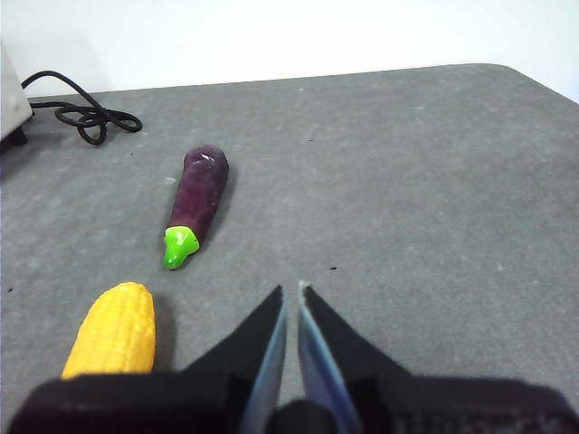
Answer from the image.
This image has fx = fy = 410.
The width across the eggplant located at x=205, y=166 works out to 0.04 m.
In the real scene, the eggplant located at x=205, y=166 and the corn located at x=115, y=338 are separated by 0.20 m, point to point.
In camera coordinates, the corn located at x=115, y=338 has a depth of 0.22 m.
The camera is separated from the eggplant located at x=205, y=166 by 0.38 m.
